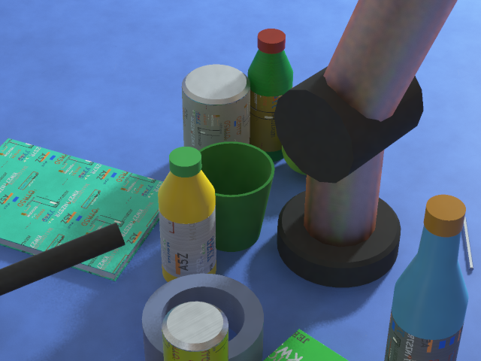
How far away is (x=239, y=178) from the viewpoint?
1.128 metres

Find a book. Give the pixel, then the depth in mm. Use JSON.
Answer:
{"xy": [72, 204], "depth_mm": 1146}

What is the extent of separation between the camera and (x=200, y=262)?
104.7 centimetres

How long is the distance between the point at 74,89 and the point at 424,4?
600 millimetres

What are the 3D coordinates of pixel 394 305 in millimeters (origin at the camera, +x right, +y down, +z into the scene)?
(126, 102, 874)

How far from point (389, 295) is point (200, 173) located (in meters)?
0.229

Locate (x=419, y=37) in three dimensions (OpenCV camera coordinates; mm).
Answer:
(146, -117, 873)

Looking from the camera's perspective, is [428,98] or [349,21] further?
[428,98]

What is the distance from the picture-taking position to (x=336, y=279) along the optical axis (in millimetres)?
1057

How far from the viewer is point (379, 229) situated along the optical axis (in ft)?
3.558

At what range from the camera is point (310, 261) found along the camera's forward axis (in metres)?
1.053

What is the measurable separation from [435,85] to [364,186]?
0.367m

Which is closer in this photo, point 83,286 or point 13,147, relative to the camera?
point 83,286

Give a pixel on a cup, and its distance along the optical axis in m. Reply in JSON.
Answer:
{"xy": [237, 177], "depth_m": 1.128}

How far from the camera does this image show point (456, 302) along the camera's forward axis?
0.850m

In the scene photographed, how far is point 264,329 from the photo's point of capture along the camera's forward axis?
1.027m

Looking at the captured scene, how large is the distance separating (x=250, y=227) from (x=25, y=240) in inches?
9.17

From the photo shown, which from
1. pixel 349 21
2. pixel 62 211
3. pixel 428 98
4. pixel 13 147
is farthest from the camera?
pixel 428 98

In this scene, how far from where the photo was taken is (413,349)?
2.877ft
